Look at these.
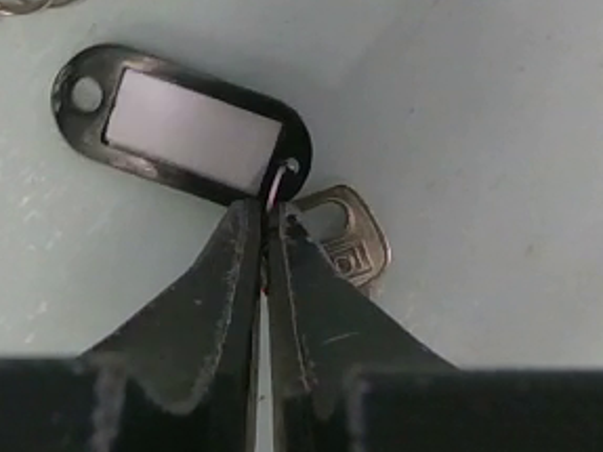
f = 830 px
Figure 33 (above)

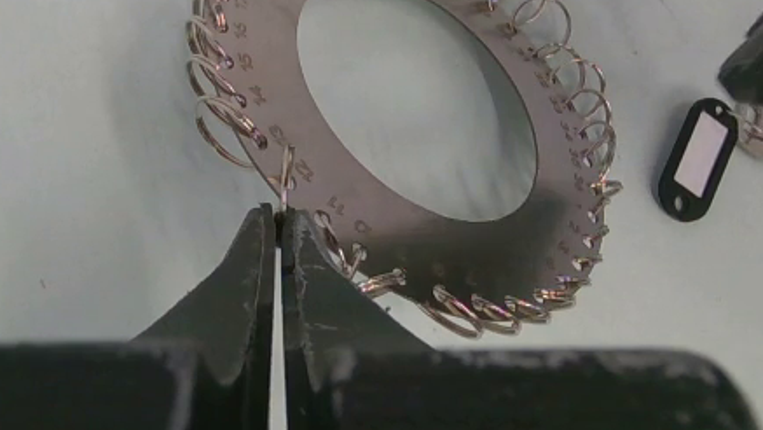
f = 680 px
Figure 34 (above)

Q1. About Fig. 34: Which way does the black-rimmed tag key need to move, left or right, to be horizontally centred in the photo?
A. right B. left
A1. B

